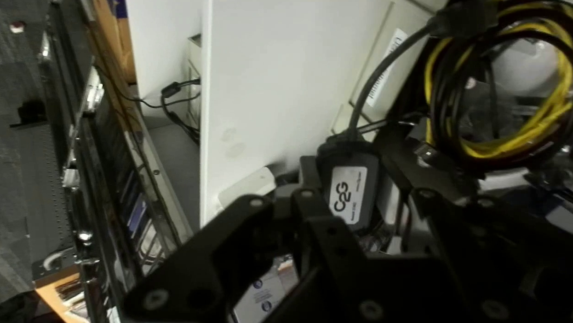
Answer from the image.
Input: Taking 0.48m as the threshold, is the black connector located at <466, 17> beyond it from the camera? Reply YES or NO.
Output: NO
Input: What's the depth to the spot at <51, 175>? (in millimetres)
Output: roughly 1347mm
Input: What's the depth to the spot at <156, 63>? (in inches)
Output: roughly 23.5in
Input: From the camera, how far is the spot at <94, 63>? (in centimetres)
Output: roughly 76.0cm
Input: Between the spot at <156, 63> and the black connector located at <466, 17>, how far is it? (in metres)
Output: roughly 0.523m
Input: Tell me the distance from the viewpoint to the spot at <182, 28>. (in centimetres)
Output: roughly 57.2cm
